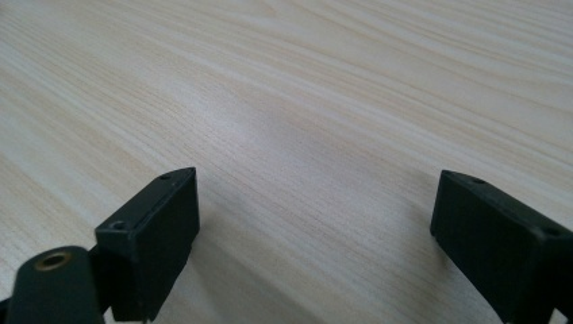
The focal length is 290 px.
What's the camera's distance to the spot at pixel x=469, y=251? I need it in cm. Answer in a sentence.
The spot at pixel x=469, y=251 is at a depth of 7.3 cm.
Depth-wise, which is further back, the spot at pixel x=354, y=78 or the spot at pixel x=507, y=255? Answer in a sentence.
Out of the spot at pixel x=354, y=78 and the spot at pixel x=507, y=255, the one further from the camera is the spot at pixel x=354, y=78.
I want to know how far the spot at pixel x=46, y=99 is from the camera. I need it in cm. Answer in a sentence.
Looking through the camera, the spot at pixel x=46, y=99 is about 13.1 cm away.
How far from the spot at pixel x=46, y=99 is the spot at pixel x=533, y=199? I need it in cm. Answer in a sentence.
distance from the spot at pixel x=533, y=199 to the spot at pixel x=46, y=99 is roughly 20.5 cm
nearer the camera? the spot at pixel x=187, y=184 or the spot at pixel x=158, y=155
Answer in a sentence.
Measured from the camera, the closer of the spot at pixel x=187, y=184 and the spot at pixel x=158, y=155 is the spot at pixel x=187, y=184.
